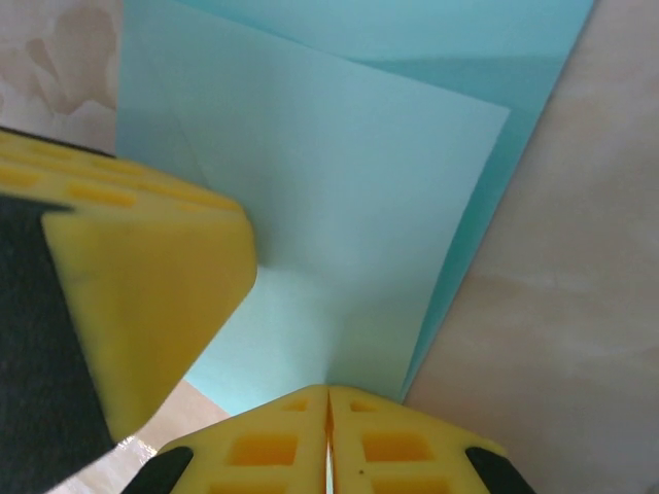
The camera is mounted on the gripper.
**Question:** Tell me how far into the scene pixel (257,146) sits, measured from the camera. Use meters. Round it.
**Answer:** 0.09 meters, roughly.

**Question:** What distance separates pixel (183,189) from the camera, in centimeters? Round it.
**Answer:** Roughly 8 centimeters from the viewpoint.

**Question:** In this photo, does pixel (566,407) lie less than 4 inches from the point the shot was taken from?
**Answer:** Yes

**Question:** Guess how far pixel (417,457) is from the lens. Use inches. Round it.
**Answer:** Roughly 3 inches from the viewpoint.

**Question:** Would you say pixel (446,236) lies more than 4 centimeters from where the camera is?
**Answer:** Yes

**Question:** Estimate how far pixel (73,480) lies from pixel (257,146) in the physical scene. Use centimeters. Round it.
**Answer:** My estimate is 18 centimeters.

